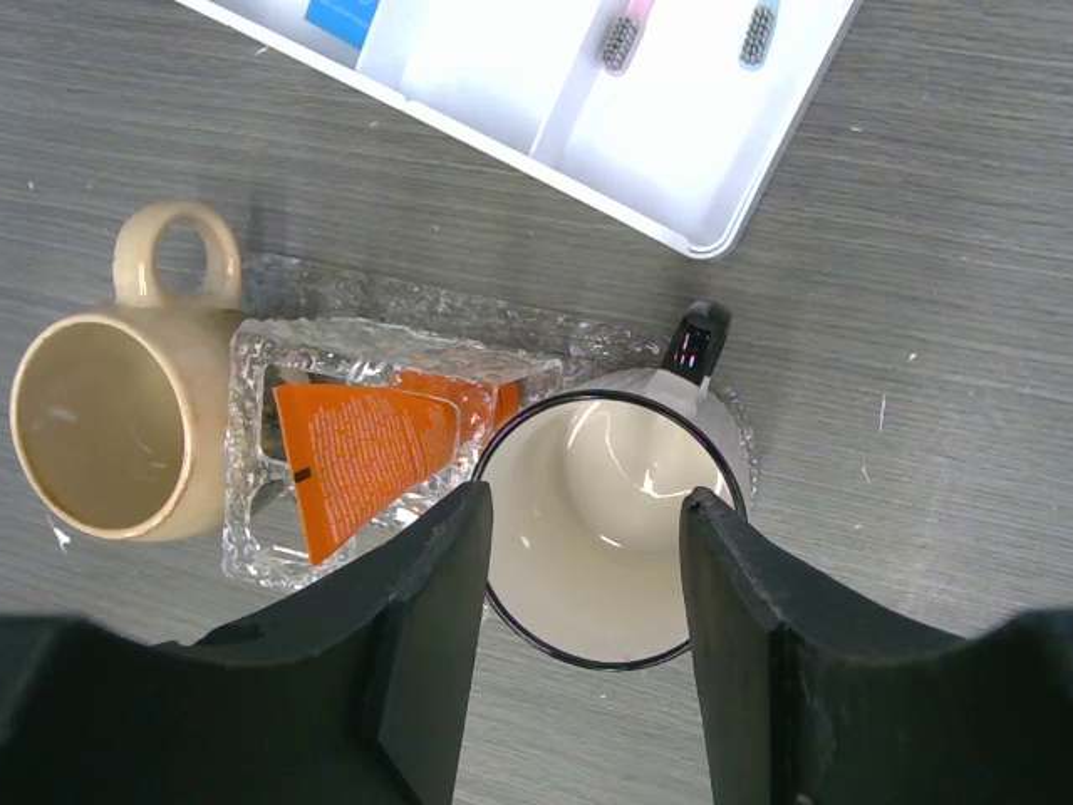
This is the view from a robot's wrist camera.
What's your best estimate of how long the beige mug at pixel x=121, y=376 is, in cm? Return JSON. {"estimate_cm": 12.5}
Where along the depth axis is the beige mug at pixel x=121, y=376, counting from the camera, in cm? Return JSON. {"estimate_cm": 30.8}
depth of the pink toothbrush at pixel x=621, y=42
[cm] Return JSON. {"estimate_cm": 29.1}
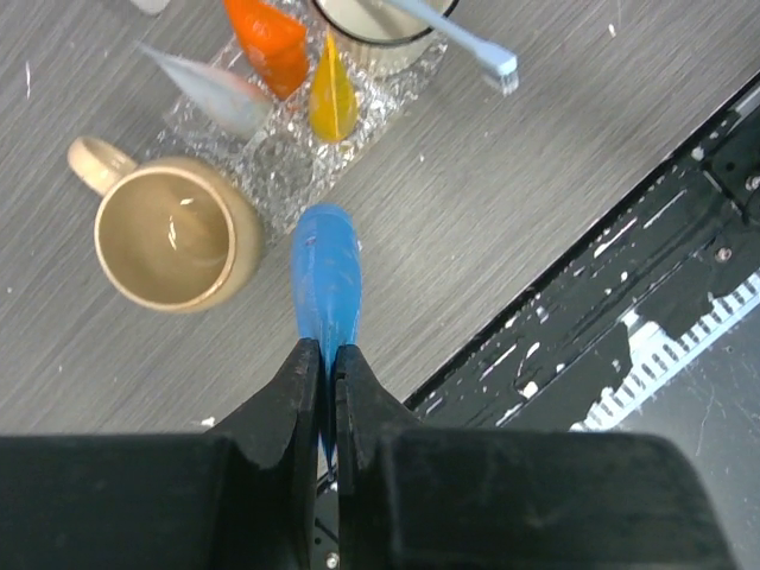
Where along the depth axis is the mug at pixel x=177, y=222, counting from the camera, in cm? Return JSON. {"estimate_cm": 38.0}
depth of the orange tube at pixel x=268, y=30
[cm] Return JSON. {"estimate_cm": 23.7}
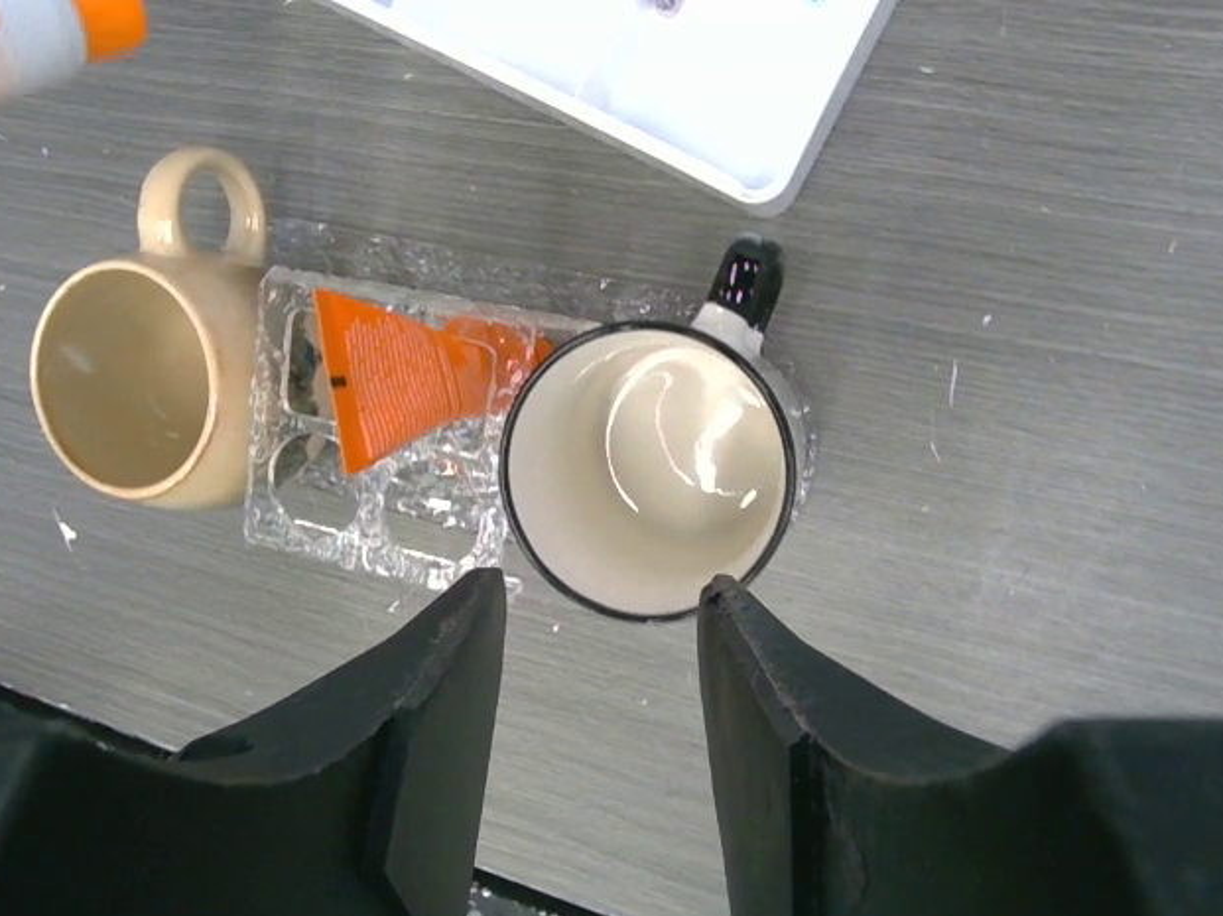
Where along the depth axis is the mug at pixel x=144, y=343, counting from the camera, in cm? Return JSON. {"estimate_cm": 34.5}
